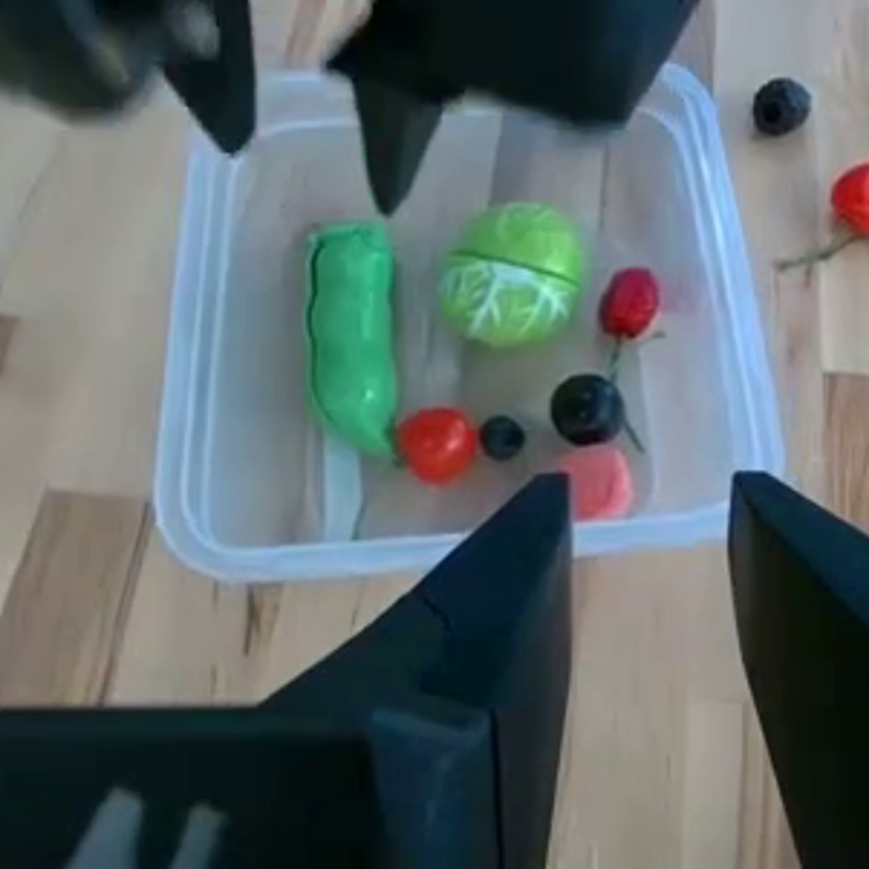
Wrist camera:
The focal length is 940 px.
1. Which one would be too big for the other's tight-fitting case, the green ball or the red tomato located at (437, 440)?
the green ball
2. In the camera image, which way should you not move to go from the green ball toward the green pod, right or left?
right
3. Turn the picture upside down. Is the green pod now to the right or left of the green ball?
right
4. In a largest-first ranking, would it be wrong to place the green ball ahead of the red tomato located at (437, 440)?
no
5. If y counts upward from the bottom of the image, does min(y of the green ball, y of the red tomato located at (437, 440)) equal the y of the green ball?
no
6. Tearing strips off a print of this image starting at its bottom, which of the green ball or the red tomato located at (437, 440) is torn away first?
the red tomato
